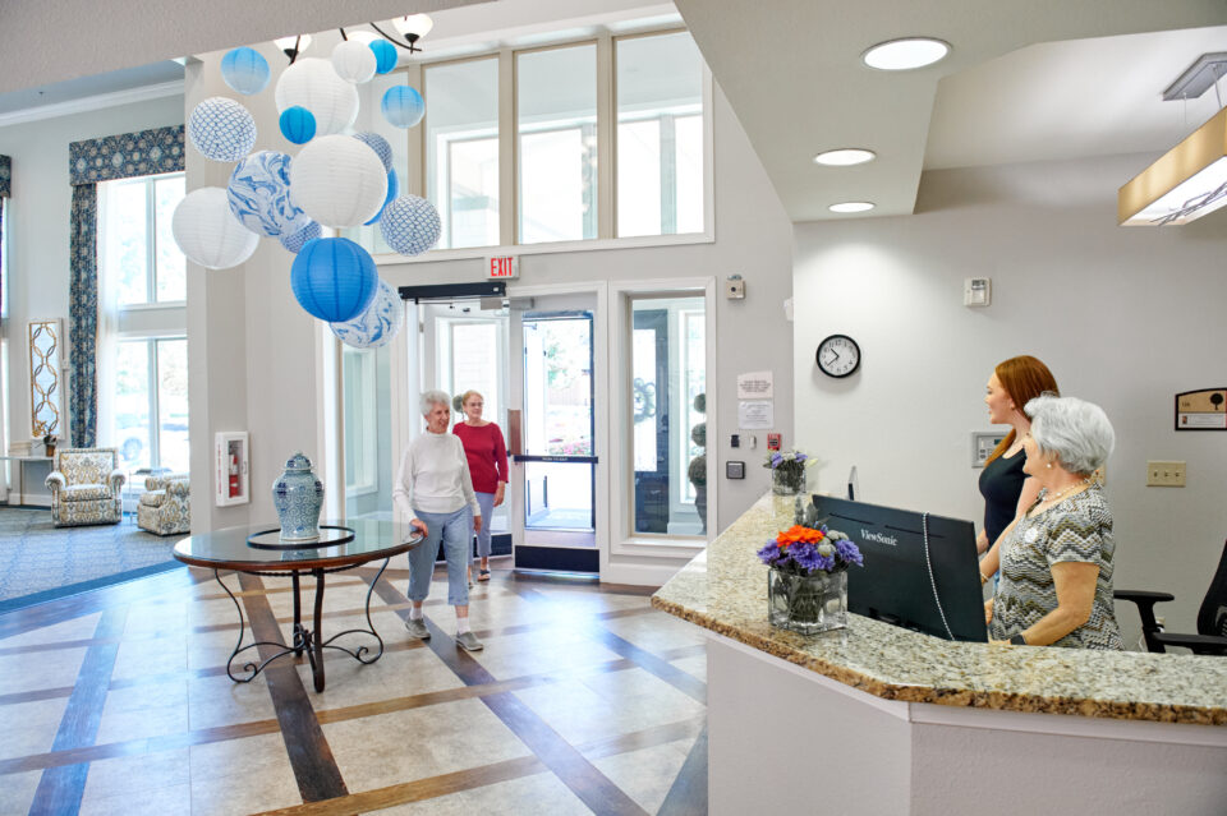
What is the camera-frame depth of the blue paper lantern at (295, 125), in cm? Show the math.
Opposite edges: (298, 105), (298, 145)
Physical span across the view: about 19.6 cm
Apparent span = 145 - 105 = 40 px
Focal length: about 790 px
Distance from the camera = focal length * physical span / apparent span = 790 * 19.6 / 40 = 387.1 cm
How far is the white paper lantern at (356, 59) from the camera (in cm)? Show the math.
Opposite edges: (353, 39), (353, 84)
Physical span across the view: about 23.1 cm
Apparent span = 84 - 39 = 45 px
Distance from the camera = focal length * physical span / apparent span = 790 * 23.1 / 45 = 405.5 cm
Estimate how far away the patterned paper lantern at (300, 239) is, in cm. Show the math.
Opposite edges: (283, 246), (322, 227)
Physical span across the view: about 23.4 cm
Apparent span = sqrt((322 - 283)^2 + (246 - 227)^2) = 43 px
Distance from the camera = focal length * physical span / apparent span = 790 * 23.4 / 43 = 429.9 cm
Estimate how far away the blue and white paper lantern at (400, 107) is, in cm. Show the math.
Opposite edges: (380, 107), (424, 107)
Physical span across the view: about 25.8 cm
Apparent span = 424 - 380 = 44 px
Distance from the camera = focal length * physical span / apparent span = 790 * 25.8 / 44 = 463.2 cm
